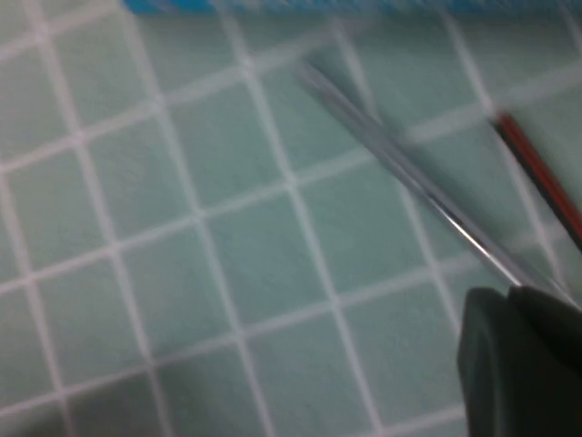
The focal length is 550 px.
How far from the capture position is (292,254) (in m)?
0.219

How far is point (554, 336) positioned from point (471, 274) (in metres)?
0.123

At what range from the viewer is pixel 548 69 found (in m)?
0.213

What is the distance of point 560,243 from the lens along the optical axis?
205mm

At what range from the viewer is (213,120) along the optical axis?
0.752 ft

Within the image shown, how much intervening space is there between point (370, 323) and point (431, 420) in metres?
0.041

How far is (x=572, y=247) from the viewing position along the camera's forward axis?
0.673ft

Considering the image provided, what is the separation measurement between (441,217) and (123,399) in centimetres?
14.6

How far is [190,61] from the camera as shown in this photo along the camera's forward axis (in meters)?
0.234

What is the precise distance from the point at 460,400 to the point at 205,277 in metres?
0.108

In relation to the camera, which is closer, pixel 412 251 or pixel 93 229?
pixel 412 251

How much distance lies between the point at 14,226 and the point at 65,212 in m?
0.025

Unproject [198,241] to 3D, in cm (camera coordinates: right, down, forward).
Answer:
(-3.5, 0.7, 22.5)

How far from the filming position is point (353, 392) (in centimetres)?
21.1

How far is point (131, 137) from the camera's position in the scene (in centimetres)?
23.5

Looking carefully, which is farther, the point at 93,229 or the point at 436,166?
the point at 93,229

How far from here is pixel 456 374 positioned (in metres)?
0.207

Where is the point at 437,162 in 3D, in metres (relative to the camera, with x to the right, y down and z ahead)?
(0.059, -0.024, 0.213)

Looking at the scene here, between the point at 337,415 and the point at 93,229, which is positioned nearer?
the point at 337,415

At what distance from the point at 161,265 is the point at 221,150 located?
0.054 m

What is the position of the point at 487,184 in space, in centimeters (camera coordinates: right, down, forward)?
(7.7, -1.5, 21.0)
